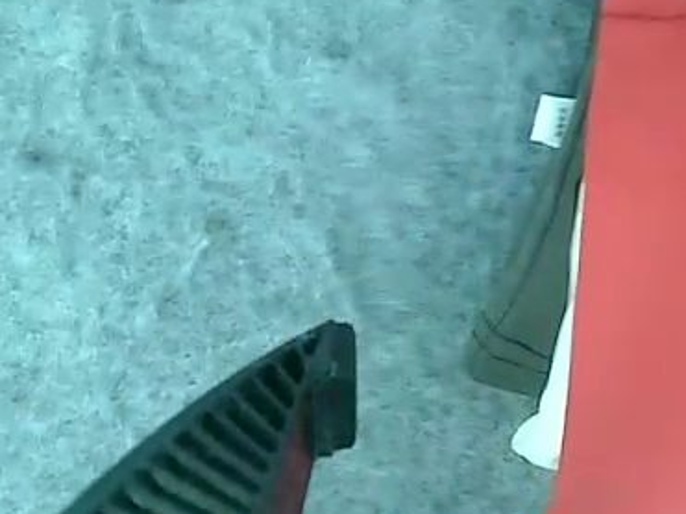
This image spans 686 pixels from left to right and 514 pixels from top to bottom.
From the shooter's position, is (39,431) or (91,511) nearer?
(91,511)

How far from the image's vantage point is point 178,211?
0.250 meters

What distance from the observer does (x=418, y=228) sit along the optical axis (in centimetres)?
24.8

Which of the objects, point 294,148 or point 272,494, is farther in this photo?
point 294,148

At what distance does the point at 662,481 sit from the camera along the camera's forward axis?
0.203 meters

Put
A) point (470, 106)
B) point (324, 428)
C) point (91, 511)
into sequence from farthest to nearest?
point (470, 106)
point (324, 428)
point (91, 511)

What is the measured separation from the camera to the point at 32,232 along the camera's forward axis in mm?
254

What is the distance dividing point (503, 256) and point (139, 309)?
0.111 meters

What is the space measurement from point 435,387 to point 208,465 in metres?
0.167

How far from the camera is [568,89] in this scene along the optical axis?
9.23 inches

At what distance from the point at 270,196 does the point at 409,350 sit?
0.064m

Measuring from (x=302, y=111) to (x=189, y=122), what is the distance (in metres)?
0.032

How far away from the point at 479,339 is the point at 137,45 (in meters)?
0.129

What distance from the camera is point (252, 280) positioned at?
25.5 cm

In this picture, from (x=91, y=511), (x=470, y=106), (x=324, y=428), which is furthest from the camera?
(x=470, y=106)

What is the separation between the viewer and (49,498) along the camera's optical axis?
27.6 centimetres

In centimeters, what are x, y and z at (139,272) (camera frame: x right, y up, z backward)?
(-6.0, -0.4, -25.6)

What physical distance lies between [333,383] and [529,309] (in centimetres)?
12.3

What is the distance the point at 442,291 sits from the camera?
0.253 meters

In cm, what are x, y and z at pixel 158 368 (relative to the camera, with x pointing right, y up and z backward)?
(-5.6, -3.4, -26.3)

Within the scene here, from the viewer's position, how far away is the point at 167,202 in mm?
250

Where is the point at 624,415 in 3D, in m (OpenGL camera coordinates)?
(0.068, -0.038, -0.200)
